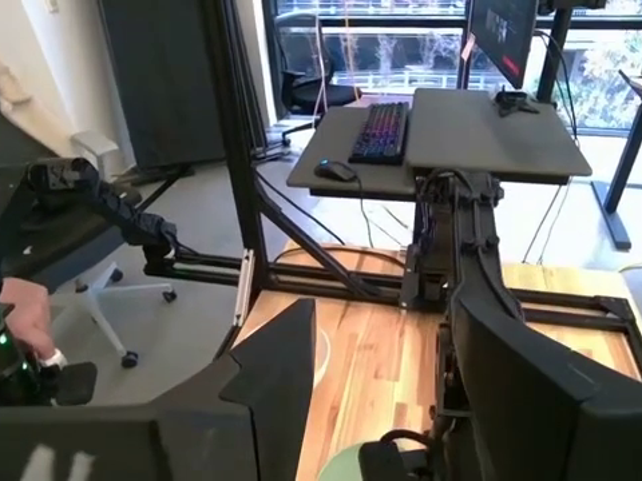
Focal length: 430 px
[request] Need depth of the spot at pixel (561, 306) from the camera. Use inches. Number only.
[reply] 33.9
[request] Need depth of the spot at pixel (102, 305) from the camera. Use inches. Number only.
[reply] 89.2
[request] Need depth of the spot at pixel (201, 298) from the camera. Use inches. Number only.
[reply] 89.9
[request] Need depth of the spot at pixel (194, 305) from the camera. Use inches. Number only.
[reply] 88.0
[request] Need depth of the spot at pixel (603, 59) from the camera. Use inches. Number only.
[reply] 141.3
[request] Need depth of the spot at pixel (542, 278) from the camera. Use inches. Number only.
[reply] 36.6
